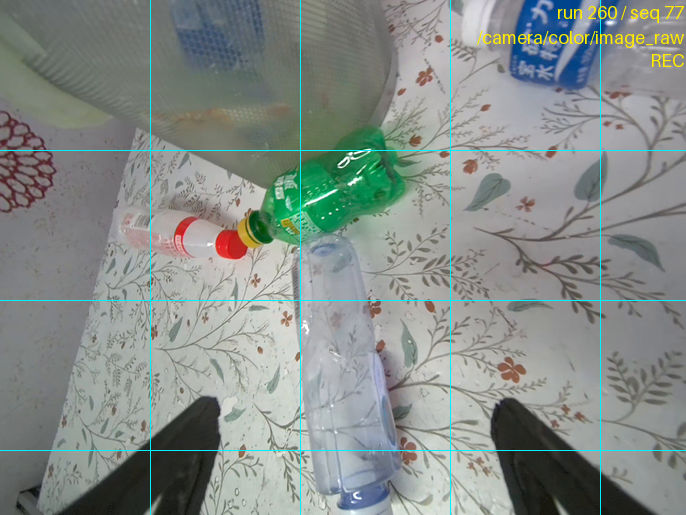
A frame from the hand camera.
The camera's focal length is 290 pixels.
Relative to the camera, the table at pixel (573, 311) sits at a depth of 16.6 cm.
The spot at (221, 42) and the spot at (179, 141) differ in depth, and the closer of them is the spot at (221, 42).
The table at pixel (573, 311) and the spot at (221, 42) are 25.9 cm apart.
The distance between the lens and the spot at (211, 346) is 33.9 cm.
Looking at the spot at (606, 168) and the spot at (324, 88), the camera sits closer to the spot at (606, 168).
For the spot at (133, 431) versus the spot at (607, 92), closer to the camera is the spot at (607, 92).
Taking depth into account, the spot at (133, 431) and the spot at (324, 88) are 44.4 cm apart.
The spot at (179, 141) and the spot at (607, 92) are 30.6 cm apart.
